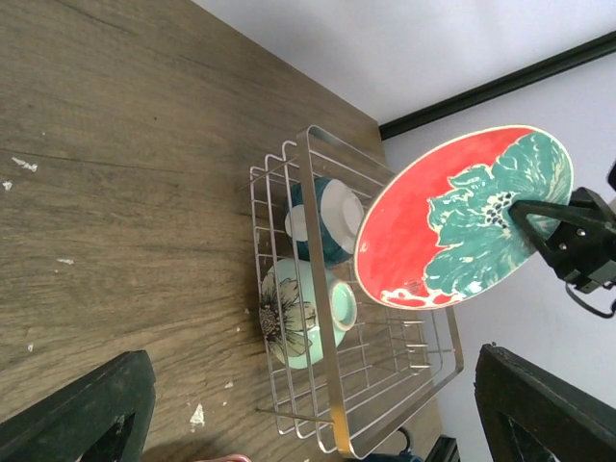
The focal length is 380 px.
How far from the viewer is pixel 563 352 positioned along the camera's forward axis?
2.410ft

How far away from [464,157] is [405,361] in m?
0.504

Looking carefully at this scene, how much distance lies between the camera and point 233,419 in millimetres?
351

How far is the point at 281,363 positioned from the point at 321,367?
0.081 m

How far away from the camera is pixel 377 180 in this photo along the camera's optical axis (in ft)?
2.638

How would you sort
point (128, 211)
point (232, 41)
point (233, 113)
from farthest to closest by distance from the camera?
1. point (232, 41)
2. point (233, 113)
3. point (128, 211)

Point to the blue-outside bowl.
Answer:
[322,219]

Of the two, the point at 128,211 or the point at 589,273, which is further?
the point at 589,273

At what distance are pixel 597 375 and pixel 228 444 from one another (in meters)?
0.718

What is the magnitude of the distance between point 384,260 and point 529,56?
2.022 ft

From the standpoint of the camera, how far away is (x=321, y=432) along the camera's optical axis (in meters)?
0.453

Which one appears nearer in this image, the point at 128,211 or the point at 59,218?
the point at 59,218

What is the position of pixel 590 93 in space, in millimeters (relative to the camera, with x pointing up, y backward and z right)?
(270, -716, 535)

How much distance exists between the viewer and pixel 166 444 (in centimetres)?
29.2

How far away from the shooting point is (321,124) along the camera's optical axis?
0.647 metres

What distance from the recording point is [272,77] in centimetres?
55.2

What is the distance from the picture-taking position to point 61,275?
0.258 meters

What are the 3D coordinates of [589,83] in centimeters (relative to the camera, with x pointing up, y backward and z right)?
(29.1, -71.7, 53.4)
